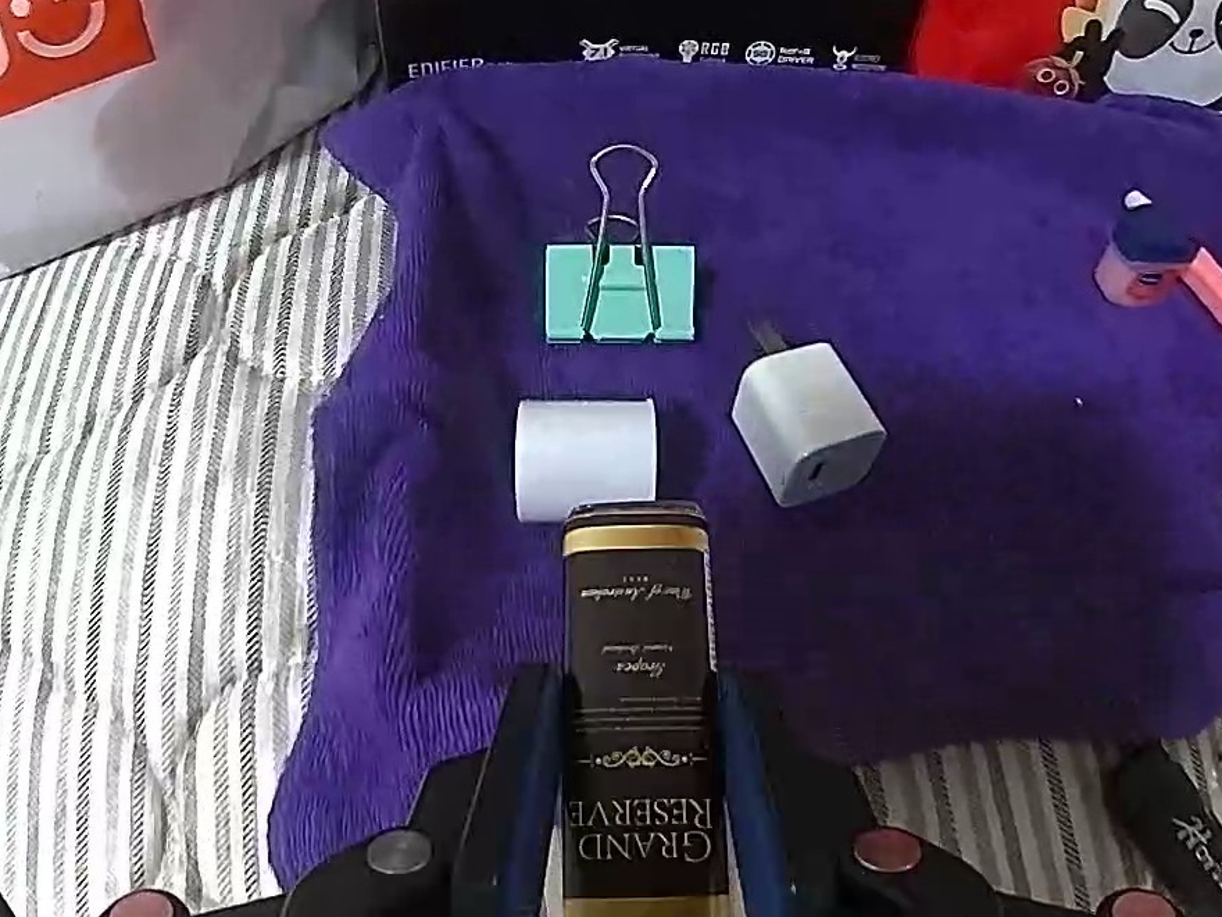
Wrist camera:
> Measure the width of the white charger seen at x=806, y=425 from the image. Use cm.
3.0 centimeters
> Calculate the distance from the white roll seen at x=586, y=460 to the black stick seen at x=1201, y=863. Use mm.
182 millimeters
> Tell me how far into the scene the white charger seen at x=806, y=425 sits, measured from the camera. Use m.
0.194 meters
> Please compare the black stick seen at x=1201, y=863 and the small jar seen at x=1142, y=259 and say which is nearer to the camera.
the black stick
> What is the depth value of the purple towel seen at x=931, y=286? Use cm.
25.9 centimeters
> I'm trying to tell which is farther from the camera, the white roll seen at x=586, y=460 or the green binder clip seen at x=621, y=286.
the green binder clip
